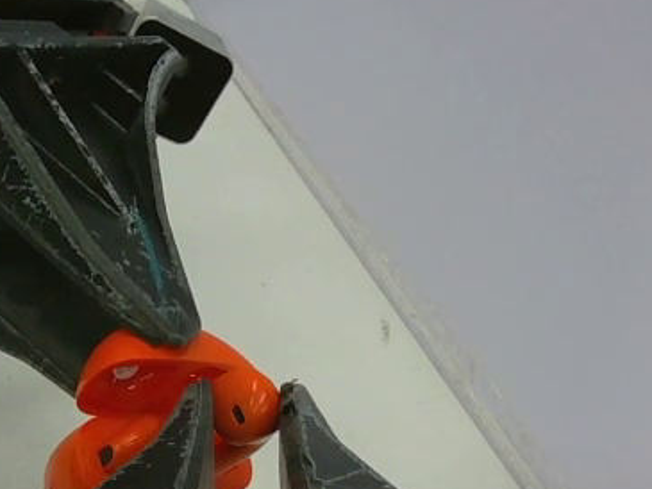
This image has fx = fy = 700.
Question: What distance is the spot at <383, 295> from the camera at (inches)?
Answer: Roughly 25.1 in

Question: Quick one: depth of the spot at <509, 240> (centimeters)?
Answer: Roughly 57.8 cm

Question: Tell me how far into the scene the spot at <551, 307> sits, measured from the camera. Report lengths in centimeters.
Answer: Roughly 55.8 cm

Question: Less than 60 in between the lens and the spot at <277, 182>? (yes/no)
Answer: Yes

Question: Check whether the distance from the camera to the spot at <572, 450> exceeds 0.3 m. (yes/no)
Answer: Yes

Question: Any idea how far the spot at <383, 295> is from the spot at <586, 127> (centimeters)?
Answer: Roughly 21.3 cm

